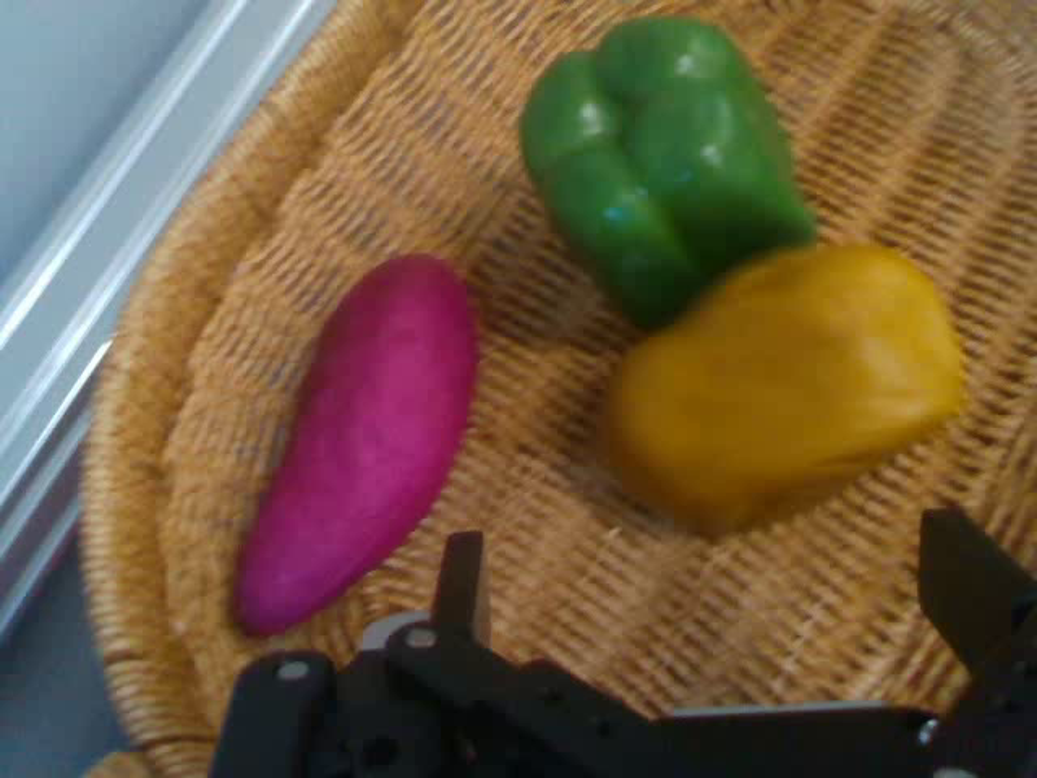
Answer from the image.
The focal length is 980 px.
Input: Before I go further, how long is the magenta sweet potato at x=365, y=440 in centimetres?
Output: 10.4
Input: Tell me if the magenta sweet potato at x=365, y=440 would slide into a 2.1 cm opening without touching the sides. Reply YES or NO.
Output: NO
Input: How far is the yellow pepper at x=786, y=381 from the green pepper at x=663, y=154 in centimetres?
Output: 6.1
